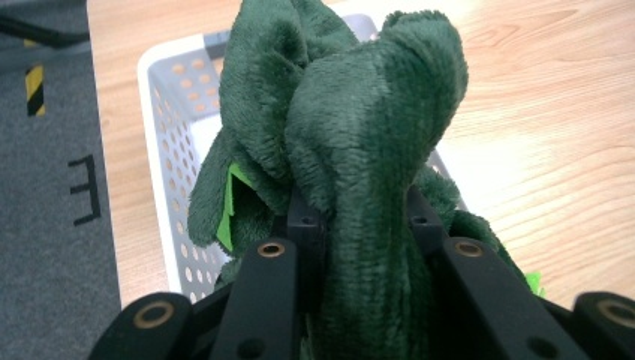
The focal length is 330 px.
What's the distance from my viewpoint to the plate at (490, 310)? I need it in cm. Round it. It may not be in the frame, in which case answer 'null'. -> null
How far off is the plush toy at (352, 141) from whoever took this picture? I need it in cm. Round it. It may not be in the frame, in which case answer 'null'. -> 7
